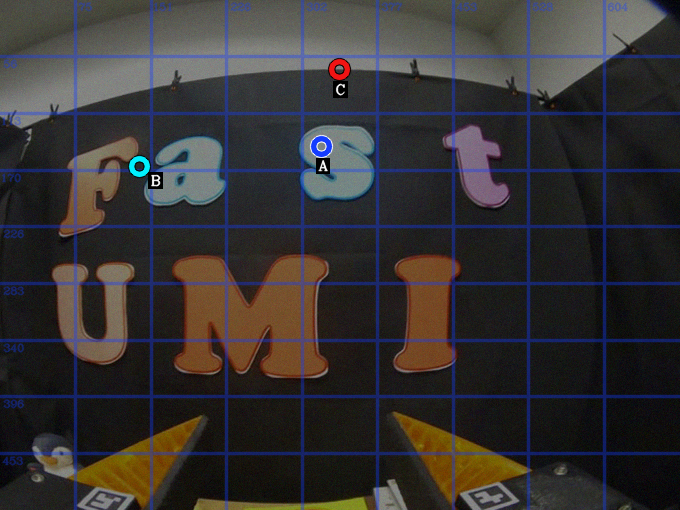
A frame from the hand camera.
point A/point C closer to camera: Point A.
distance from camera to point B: 79.5 cm.
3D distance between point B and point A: 50.8 cm.
